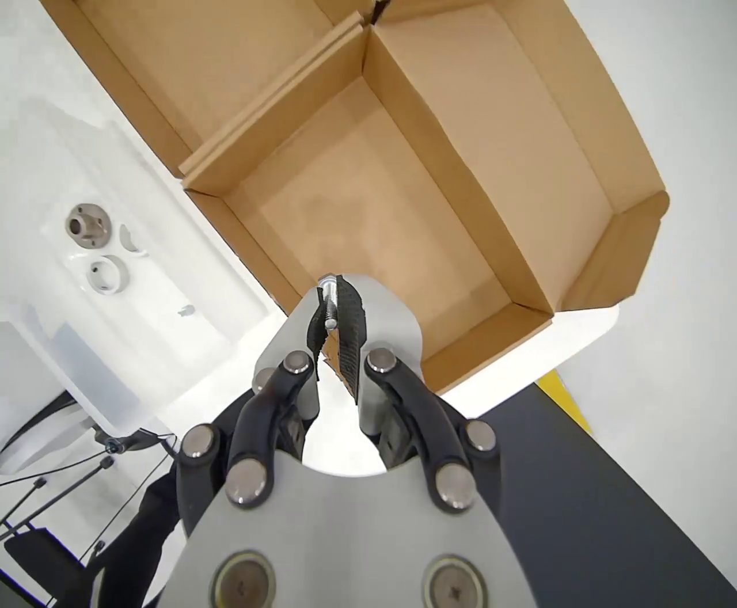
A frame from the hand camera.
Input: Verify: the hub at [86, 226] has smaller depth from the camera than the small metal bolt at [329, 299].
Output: No.
